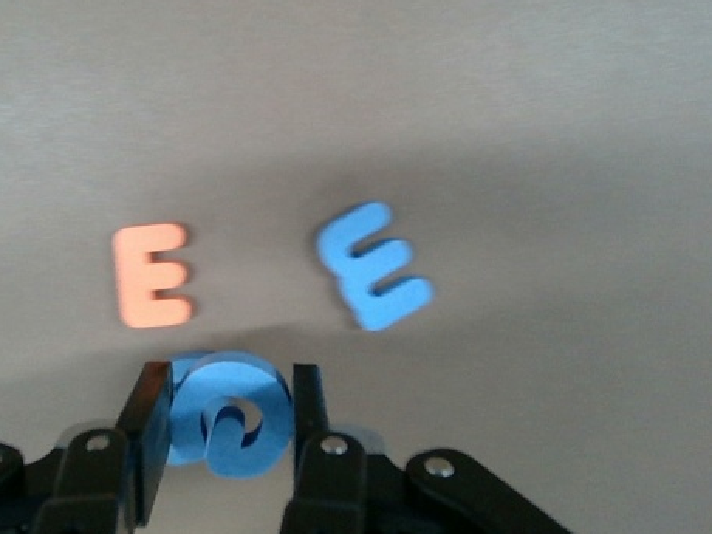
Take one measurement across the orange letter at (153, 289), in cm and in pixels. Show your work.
Physical size ≈ 3.2 cm
Opposite edges: (148, 224), (156, 326)
Apparent size = sqrt((156 - 148)^2 + (326 - 224)^2) = 102 px
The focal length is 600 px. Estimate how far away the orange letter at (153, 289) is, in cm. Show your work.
Depth = focal length * physical size / apparent size = 600 * 3.2 / 102 = 18.8 cm
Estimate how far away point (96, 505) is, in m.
0.092
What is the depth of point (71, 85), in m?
0.190
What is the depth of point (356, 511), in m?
0.092
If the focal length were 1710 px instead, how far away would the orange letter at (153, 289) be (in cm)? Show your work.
Depth = focal length * physical size / apparent size = 1710 * 3.2 / 102 = 53.6 cm
